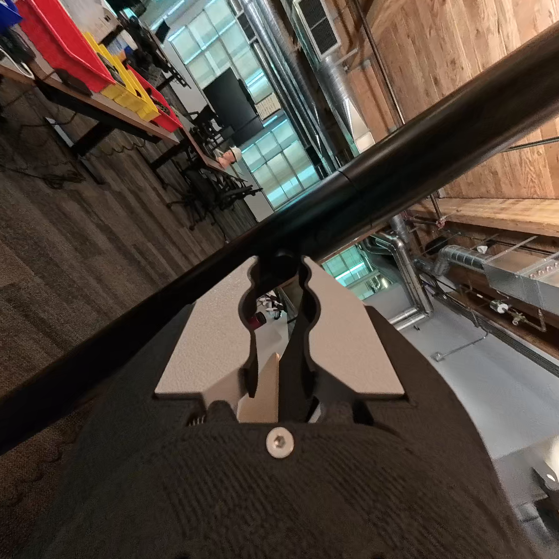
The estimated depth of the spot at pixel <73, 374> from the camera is 7.6 inches.
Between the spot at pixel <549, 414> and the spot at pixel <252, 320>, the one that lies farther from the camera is the spot at pixel <549, 414>.
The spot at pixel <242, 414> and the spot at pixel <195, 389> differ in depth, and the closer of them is the spot at pixel <195, 389>.
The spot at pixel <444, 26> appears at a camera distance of 91.3 inches.
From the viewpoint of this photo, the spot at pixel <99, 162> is 85.9 inches away.
